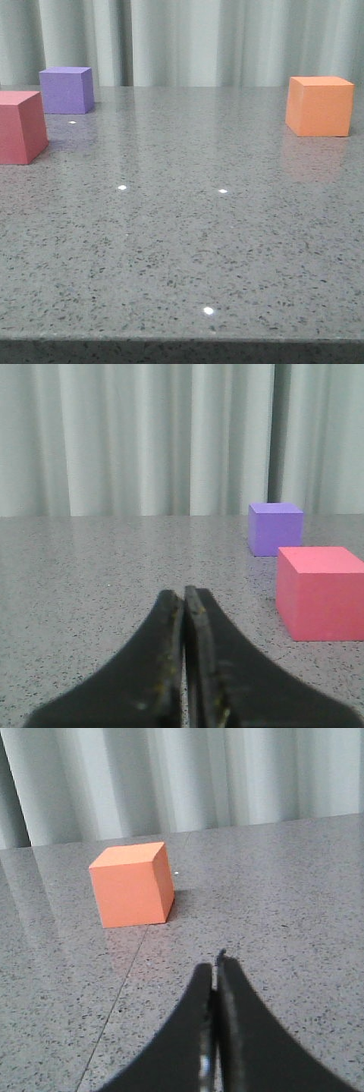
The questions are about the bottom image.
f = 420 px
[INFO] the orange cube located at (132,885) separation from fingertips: 277 mm
